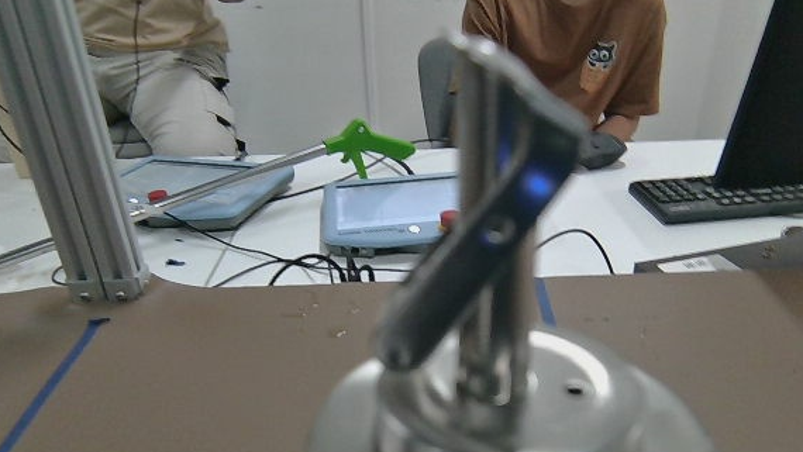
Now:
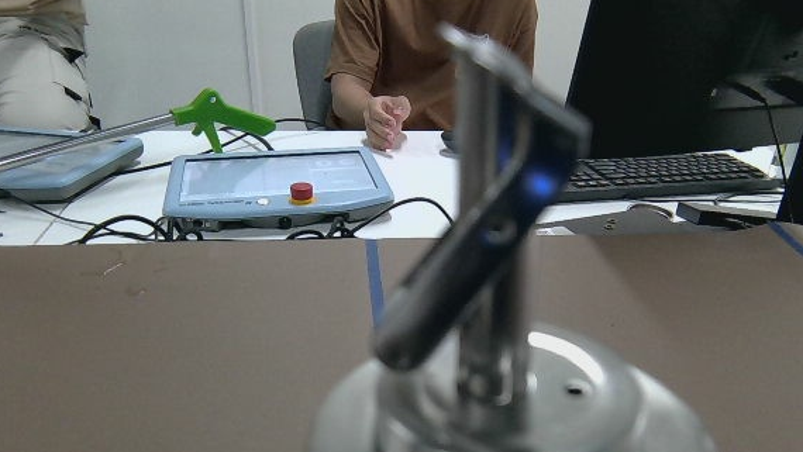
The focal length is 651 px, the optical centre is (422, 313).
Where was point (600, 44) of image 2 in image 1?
[767, 77]
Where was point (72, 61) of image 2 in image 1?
[220, 89]
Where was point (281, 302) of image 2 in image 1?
hidden
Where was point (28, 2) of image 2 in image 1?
[181, 35]
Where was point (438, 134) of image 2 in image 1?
hidden
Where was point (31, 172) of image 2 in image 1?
[204, 204]
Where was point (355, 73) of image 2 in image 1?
hidden
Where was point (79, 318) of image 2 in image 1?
[291, 359]
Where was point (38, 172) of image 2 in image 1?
[210, 203]
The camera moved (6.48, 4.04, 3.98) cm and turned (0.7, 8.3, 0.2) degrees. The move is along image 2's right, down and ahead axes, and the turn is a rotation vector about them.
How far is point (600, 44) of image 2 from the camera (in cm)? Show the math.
Same point in image 1: (767, 77)
Lens distortion: small
Without the rotation = (767, 77) rotated by (-0.7, -8.3, -0.2) degrees = (652, 99)
Disparity in y = 99 - 44 = 55 px
Pixels from centre = 99 - 313 = -214 px
Depth = (focal length * move down - pixels from centre * move ahead) / disparity = (651 * 4.04 - (-214) * 3.98) / 55 = (2630.04 - (-851.72)) / 55 = 3481.76 / 55 = 63.3 cm
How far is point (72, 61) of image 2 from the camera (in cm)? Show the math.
Same point in image 1: (220, 89)
Lens distortion: small
Without the rotation = (220, 89) rotated by (-0.7, -8.3, -0.2) degrees = (111, 86)
Disparity in x = 111 - 72 = 39 px
Pixels from centre = 111 - 422 = -311 px
Depth = (focal length * move right - pixels from centre * move ahead) / disparity = (651 * 6.48 - (-311) * 3.98) / 39 = (4218.48 - (-1237.78)) / 39 = 5456.26 / 39 = 139.9 cm
